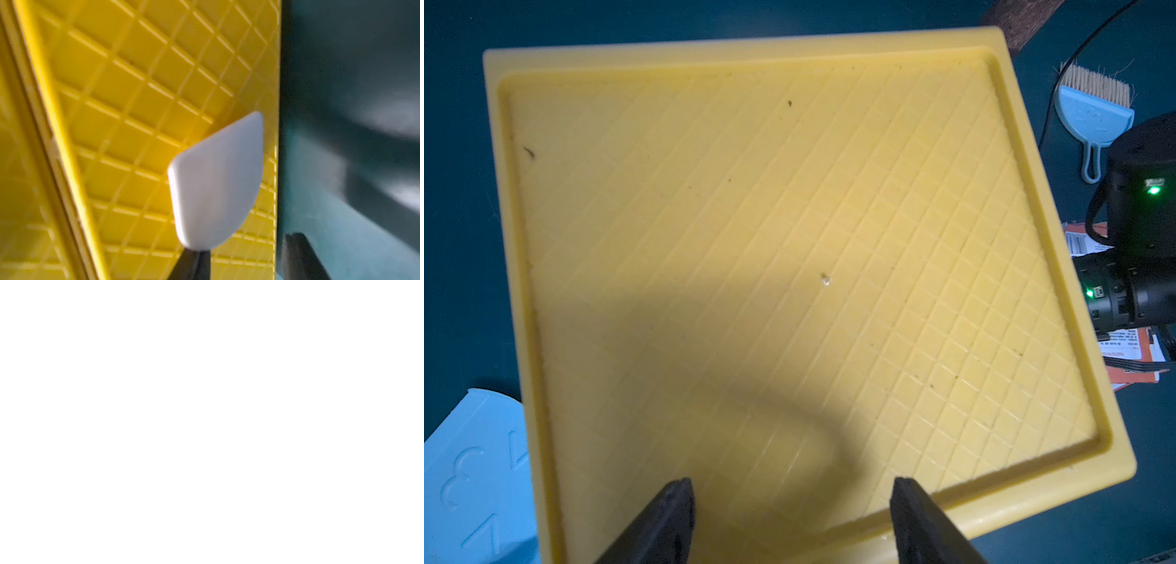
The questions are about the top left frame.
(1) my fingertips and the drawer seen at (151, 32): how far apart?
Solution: 7.6cm
